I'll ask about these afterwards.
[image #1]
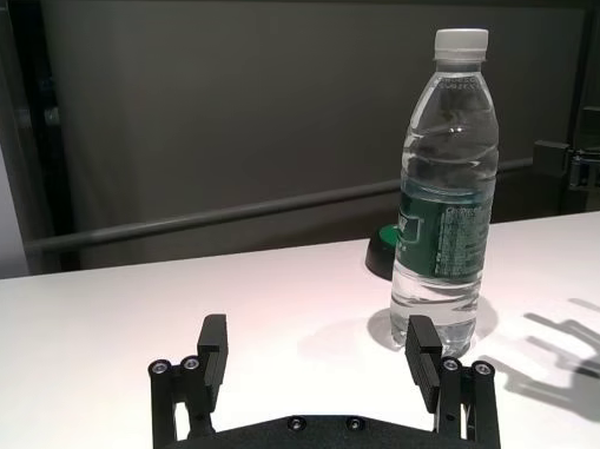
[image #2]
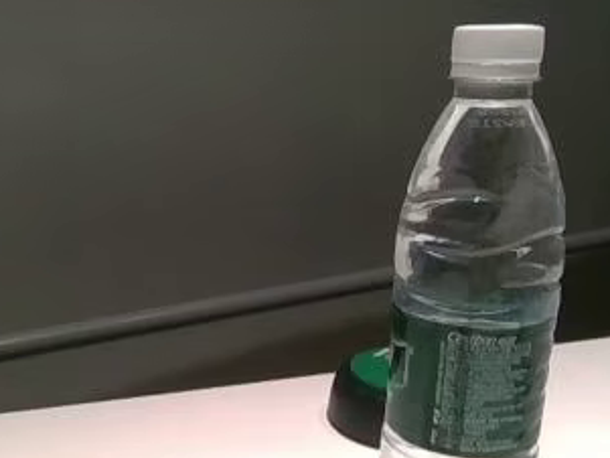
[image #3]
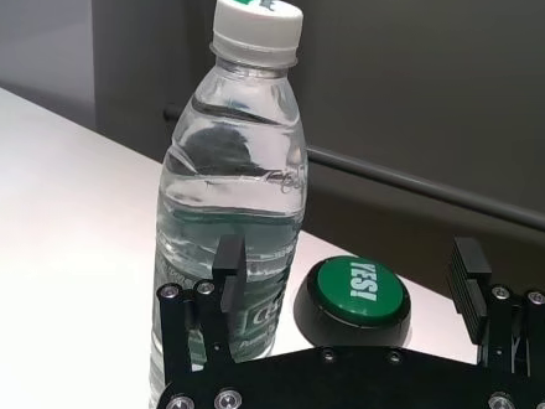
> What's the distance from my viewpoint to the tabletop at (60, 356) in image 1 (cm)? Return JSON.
{"value_cm": 33.7}
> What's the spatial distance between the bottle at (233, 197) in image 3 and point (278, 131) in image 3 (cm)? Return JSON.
{"value_cm": 2.8}
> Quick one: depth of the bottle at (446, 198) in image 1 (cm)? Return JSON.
{"value_cm": 28.3}
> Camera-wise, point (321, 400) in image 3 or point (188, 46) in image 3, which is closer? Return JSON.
{"value": "point (321, 400) in image 3"}
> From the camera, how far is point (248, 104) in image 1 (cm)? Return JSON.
{"value_cm": 87.8}
